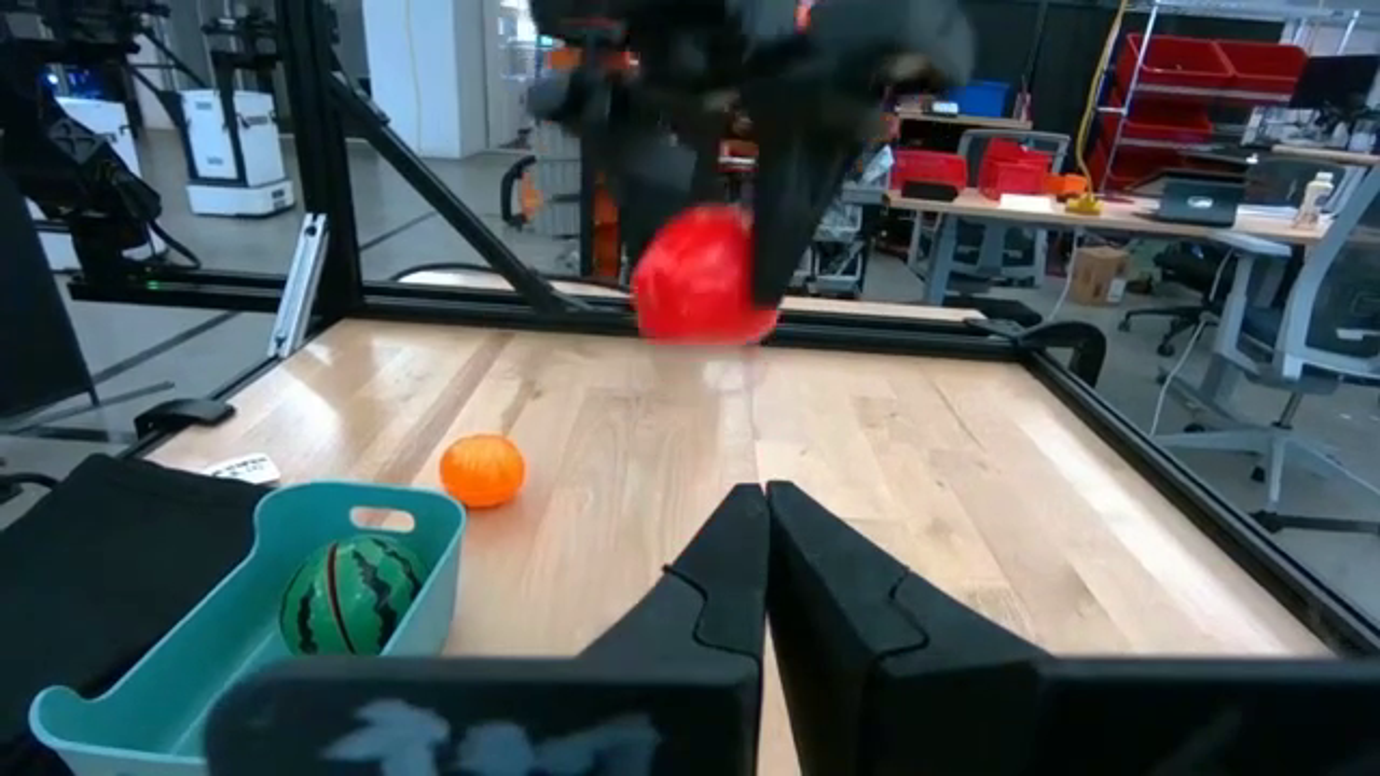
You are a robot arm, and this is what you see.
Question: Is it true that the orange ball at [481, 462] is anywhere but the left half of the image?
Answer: No

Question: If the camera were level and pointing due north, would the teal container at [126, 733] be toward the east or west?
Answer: West

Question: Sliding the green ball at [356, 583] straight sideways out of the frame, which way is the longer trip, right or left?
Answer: Right

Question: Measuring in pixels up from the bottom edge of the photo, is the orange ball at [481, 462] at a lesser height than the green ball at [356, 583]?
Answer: No

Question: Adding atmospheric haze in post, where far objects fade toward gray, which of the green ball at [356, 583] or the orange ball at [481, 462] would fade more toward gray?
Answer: The orange ball

